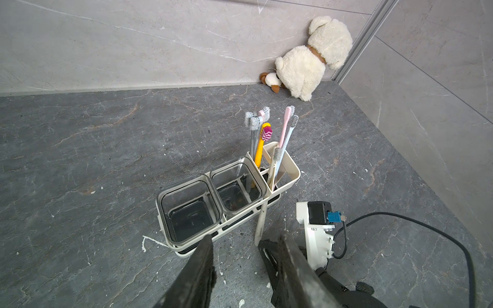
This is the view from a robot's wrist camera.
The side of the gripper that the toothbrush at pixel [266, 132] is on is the right.
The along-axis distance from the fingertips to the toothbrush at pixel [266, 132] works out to 15.8 cm.
